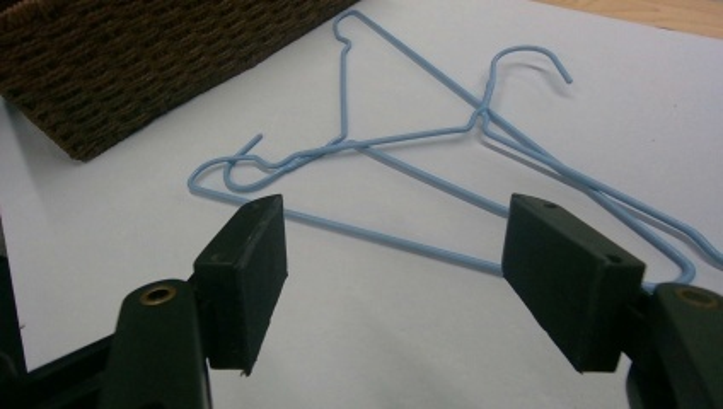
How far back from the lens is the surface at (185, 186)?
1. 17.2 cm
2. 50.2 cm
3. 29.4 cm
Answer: 3. 29.4 cm
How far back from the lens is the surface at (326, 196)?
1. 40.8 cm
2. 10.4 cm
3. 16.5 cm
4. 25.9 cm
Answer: 4. 25.9 cm
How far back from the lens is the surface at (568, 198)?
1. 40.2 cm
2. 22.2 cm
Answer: 2. 22.2 cm
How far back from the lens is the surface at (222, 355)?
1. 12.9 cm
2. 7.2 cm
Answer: 2. 7.2 cm
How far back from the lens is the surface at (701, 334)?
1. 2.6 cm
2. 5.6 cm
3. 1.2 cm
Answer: 2. 5.6 cm
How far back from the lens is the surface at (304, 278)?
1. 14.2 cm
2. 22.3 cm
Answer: 2. 22.3 cm
